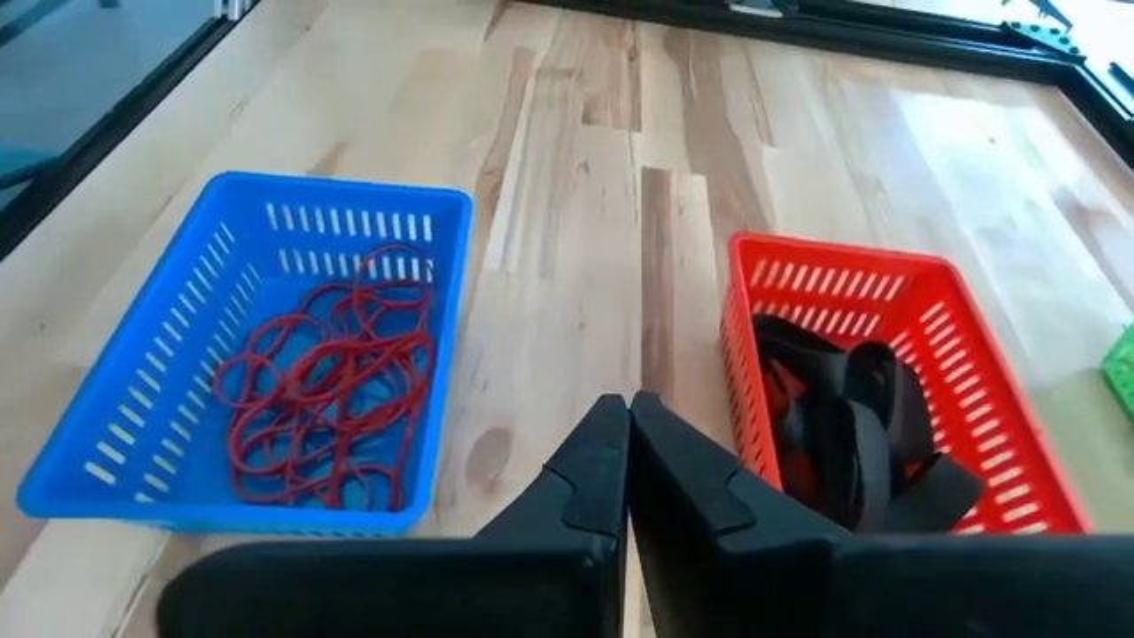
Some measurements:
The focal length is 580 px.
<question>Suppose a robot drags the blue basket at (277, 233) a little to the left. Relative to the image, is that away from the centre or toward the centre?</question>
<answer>away from the centre</answer>
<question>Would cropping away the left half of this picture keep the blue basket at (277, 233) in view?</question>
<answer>no</answer>
